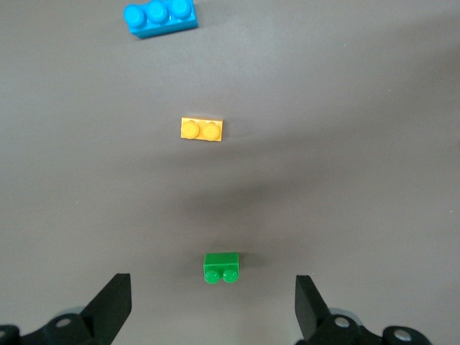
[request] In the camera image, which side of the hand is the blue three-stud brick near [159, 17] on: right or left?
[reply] Left
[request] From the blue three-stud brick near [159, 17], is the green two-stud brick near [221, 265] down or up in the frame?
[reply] Down
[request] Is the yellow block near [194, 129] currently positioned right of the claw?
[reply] No
